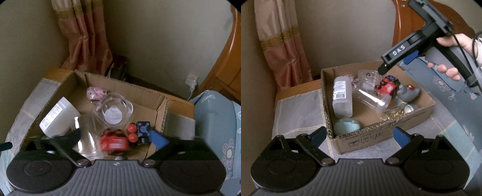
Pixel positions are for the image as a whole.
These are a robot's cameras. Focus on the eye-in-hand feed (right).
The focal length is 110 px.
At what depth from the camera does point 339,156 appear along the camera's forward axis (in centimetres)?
21.9

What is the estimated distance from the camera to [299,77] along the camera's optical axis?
24.13 inches

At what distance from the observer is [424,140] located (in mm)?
82

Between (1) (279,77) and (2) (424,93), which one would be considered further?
(1) (279,77)

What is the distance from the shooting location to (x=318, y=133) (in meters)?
0.115

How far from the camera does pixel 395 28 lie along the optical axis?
2.304 ft

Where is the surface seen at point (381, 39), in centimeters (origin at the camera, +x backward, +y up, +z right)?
(-86.9, 54.3, 18.2)

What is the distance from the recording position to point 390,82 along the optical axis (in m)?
0.336

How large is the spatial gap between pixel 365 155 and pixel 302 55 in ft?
2.210

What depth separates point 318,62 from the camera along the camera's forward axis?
86.0 cm

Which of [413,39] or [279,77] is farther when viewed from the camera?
[279,77]

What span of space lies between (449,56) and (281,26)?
62.9 centimetres

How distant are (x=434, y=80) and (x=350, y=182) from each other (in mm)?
802

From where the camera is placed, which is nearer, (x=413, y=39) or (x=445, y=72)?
(x=413, y=39)

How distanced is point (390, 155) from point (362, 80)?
236mm

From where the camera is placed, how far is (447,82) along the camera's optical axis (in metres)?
0.595

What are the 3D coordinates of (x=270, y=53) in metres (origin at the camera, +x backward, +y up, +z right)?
(-0.407, 0.247, -0.470)
